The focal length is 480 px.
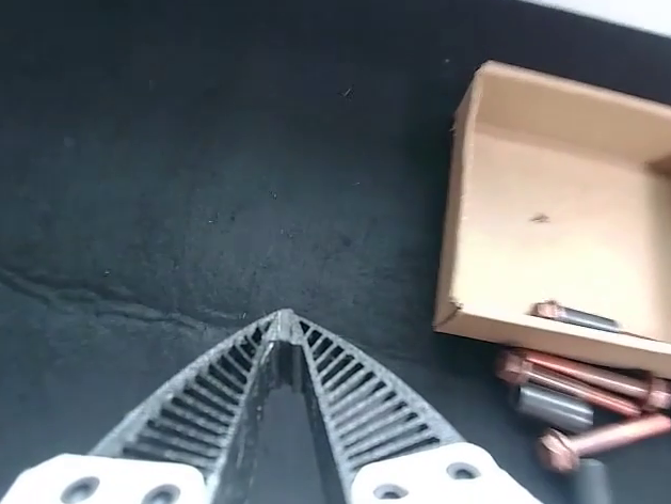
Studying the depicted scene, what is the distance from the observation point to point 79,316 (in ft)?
0.678

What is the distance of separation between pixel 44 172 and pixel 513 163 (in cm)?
24.4

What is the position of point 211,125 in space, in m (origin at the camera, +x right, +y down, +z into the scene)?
(-0.066, -0.068, 0.257)

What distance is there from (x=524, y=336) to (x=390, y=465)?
15.6 centimetres

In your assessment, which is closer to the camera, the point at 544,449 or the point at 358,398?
the point at 358,398

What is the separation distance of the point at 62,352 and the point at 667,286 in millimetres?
289

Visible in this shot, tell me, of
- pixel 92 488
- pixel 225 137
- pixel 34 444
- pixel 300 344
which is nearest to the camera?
pixel 92 488

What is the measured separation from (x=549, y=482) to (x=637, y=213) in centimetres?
15.3

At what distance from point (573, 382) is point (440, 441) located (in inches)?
6.55

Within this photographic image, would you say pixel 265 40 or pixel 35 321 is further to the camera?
pixel 265 40

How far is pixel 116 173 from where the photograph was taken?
0.778 feet

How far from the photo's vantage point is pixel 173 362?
0.204 meters

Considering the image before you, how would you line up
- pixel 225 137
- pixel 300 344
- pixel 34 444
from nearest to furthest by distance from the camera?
1. pixel 300 344
2. pixel 34 444
3. pixel 225 137

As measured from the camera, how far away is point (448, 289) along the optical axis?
0.689 feet

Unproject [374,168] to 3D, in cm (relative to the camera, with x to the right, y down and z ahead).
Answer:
(2.1, -4.5, 26.2)

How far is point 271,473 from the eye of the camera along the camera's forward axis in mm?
192

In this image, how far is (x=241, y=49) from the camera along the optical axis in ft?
0.928

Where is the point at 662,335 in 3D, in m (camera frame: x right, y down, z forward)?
(0.160, 0.041, 0.241)

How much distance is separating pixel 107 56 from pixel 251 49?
0.080 meters

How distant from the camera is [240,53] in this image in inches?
11.08

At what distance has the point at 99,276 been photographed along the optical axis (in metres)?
0.215

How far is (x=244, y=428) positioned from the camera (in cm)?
9.6
